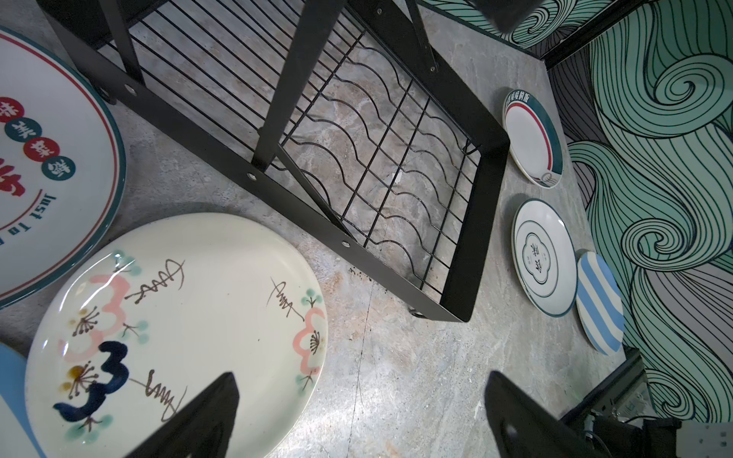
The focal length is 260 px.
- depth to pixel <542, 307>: 451 mm
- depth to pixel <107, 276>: 191 mm
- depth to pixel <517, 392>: 80 mm
